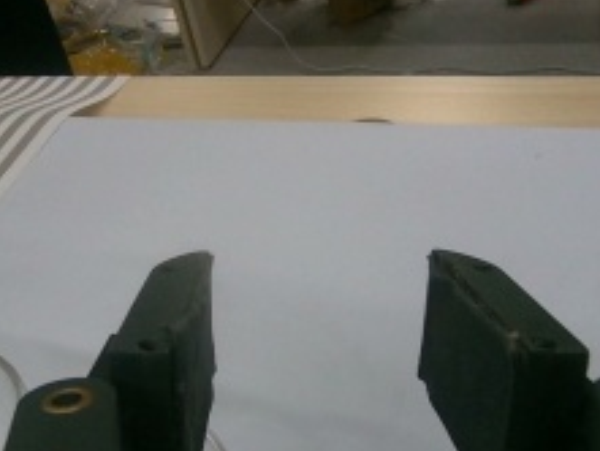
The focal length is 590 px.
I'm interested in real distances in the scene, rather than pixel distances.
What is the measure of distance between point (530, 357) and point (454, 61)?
5.917 feet

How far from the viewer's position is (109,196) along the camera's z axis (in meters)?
0.388

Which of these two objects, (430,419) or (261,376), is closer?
(430,419)

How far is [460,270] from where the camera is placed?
0.093 metres

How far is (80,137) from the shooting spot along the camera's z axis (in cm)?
44.8

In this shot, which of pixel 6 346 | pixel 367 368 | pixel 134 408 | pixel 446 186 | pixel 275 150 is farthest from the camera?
pixel 275 150

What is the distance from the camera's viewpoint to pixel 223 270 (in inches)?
12.77

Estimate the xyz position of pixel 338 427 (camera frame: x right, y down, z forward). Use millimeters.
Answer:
(16, 86, 247)

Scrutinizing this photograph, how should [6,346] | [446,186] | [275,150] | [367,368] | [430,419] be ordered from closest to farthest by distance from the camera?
1. [430,419]
2. [367,368]
3. [6,346]
4. [446,186]
5. [275,150]

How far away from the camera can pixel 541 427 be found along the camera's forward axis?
0.074 meters

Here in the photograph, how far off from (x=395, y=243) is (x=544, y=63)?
61.23 inches

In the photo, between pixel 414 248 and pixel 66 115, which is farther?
pixel 66 115

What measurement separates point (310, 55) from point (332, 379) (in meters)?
1.759

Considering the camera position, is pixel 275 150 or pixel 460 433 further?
pixel 275 150

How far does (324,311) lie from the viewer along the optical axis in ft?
0.963

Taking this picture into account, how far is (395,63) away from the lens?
1.800 metres

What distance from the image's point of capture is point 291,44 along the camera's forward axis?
1.985 m

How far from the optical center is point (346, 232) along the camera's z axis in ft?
1.090

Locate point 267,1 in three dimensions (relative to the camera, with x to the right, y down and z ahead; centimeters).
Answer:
(-12.6, -83.5, 225.0)

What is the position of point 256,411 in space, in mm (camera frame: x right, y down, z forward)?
(-19, 83, 257)

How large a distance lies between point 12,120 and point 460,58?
150.9 centimetres

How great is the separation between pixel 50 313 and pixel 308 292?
0.473 feet

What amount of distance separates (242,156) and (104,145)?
113 millimetres
